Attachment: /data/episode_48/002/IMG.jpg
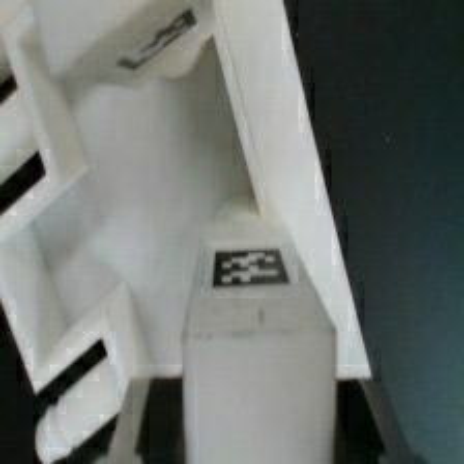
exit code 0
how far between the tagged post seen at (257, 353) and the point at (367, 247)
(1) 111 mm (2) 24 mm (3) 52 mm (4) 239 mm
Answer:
(1) 111 mm
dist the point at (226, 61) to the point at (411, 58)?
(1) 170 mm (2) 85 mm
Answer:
(2) 85 mm
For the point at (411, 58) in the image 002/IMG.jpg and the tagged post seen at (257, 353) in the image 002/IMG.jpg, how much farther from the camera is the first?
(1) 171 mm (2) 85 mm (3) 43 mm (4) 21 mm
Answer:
(2) 85 mm
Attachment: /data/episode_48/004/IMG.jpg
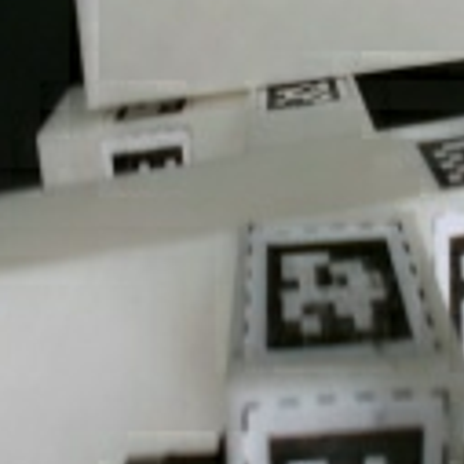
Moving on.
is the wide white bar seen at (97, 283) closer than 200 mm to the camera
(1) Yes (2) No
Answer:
(1) Yes
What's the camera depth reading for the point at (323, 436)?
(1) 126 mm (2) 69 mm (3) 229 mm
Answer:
(2) 69 mm
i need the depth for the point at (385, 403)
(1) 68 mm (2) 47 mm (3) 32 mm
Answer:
(1) 68 mm
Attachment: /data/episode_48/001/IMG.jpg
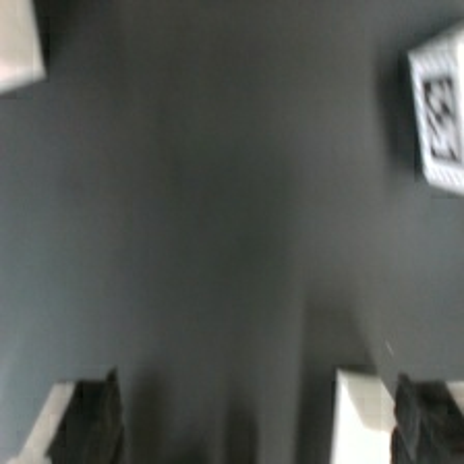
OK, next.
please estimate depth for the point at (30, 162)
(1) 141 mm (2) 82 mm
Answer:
(1) 141 mm
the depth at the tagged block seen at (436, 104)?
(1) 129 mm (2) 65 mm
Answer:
(1) 129 mm
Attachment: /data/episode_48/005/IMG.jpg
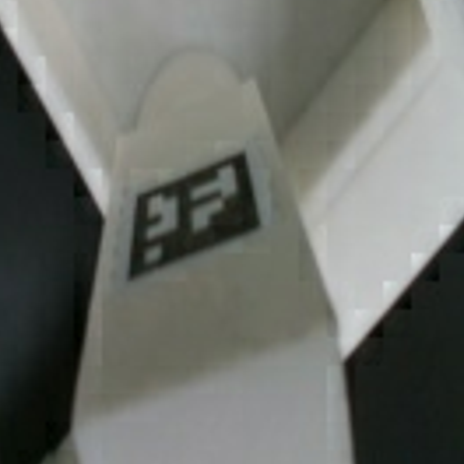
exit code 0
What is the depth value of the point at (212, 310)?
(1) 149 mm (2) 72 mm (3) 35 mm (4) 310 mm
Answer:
(2) 72 mm
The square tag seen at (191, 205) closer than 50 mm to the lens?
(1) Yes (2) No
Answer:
(2) No
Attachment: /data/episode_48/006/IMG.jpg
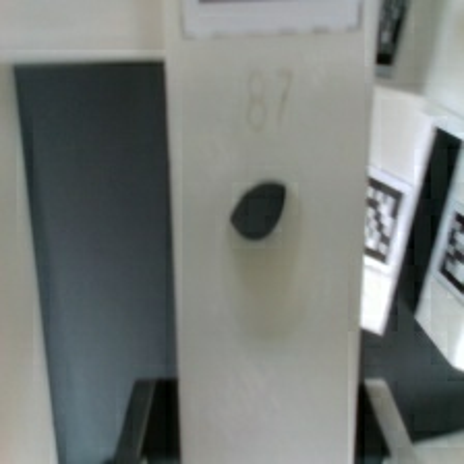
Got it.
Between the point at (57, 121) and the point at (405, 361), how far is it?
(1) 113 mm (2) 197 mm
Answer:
(2) 197 mm
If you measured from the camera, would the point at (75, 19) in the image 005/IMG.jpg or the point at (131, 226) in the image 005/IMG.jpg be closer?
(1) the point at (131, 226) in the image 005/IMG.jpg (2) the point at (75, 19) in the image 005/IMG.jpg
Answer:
(1) the point at (131, 226) in the image 005/IMG.jpg
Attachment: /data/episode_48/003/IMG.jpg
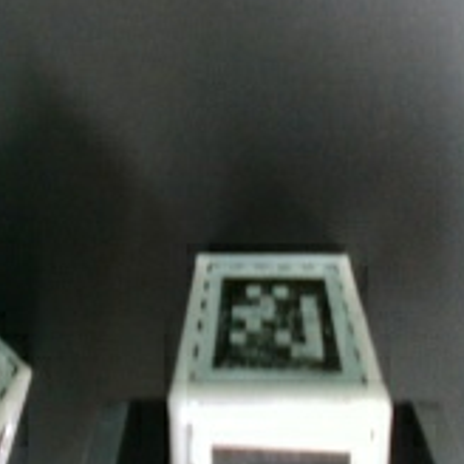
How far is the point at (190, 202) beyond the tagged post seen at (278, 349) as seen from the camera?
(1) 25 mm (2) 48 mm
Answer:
(1) 25 mm
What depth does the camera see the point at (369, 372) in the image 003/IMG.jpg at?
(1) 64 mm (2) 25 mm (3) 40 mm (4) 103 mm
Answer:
(1) 64 mm
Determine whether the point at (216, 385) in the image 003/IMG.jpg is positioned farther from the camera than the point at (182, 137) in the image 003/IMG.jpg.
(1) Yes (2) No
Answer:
(2) No
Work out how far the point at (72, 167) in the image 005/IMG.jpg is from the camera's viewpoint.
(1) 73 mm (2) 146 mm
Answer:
(2) 146 mm
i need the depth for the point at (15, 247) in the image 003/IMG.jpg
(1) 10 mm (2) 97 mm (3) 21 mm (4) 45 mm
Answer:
(2) 97 mm
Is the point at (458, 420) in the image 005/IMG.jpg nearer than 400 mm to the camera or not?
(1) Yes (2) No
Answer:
(1) Yes
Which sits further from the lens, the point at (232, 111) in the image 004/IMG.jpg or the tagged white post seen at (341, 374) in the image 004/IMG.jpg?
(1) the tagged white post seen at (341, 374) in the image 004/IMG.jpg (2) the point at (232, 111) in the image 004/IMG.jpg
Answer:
(2) the point at (232, 111) in the image 004/IMG.jpg
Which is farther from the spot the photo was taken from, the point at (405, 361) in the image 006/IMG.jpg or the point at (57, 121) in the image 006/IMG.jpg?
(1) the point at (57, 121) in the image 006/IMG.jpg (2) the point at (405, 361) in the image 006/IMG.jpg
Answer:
(2) the point at (405, 361) in the image 006/IMG.jpg
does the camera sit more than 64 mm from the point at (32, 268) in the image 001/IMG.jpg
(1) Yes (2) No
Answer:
(1) Yes
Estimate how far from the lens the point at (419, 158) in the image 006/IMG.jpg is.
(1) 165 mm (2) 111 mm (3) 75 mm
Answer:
(1) 165 mm
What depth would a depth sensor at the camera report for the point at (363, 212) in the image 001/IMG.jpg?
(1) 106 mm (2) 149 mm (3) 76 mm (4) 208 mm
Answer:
(2) 149 mm
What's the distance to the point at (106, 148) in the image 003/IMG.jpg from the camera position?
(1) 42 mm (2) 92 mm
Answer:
(2) 92 mm
